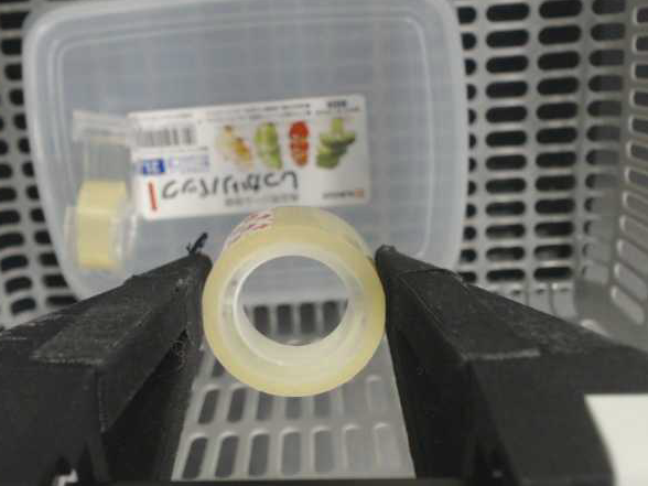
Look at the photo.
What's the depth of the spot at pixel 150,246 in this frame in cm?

35.7 cm

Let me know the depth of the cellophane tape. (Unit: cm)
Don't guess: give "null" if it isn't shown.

38.2 cm

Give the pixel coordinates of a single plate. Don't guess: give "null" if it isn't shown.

null

